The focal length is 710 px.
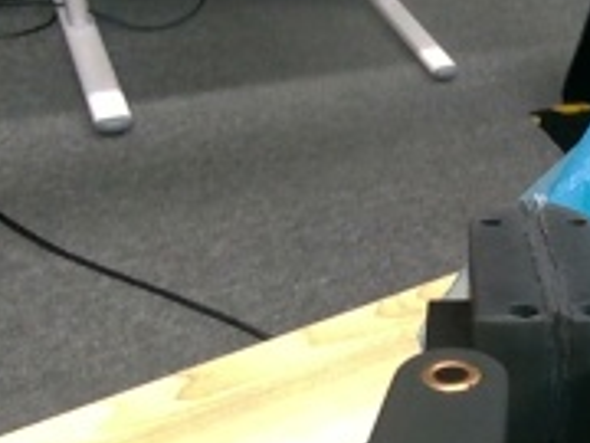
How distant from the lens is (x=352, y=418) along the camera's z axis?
0.381m

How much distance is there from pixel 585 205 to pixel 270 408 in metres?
0.289

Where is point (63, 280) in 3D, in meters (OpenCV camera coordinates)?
(-0.353, 0.094, 1.235)

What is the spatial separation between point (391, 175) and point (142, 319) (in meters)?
0.554

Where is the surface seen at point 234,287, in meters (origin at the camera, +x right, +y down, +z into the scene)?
(-0.093, 0.109, 1.234)

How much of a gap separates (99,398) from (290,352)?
751 millimetres

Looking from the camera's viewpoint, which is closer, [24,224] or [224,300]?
[224,300]

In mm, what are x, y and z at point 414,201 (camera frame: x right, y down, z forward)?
(238, -39, 1391)

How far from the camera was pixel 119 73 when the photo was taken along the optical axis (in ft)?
5.343

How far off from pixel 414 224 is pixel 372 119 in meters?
0.323

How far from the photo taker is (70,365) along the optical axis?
1127 millimetres

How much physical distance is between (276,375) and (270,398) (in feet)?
0.047

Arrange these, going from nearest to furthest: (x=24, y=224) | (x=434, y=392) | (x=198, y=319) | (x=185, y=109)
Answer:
1. (x=434, y=392)
2. (x=198, y=319)
3. (x=24, y=224)
4. (x=185, y=109)

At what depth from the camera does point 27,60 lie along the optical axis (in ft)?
5.373

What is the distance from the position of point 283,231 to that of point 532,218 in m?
1.214

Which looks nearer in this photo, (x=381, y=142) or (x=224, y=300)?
(x=224, y=300)

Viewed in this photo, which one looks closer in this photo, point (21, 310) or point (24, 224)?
point (21, 310)

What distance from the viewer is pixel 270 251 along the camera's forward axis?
128.9cm

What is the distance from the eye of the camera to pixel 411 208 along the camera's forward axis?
1376 millimetres

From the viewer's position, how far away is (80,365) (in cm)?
112.7

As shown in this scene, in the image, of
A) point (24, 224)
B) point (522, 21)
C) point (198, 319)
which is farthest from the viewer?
point (522, 21)

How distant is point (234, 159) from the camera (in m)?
1.454

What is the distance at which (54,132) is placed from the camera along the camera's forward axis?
1.484 m
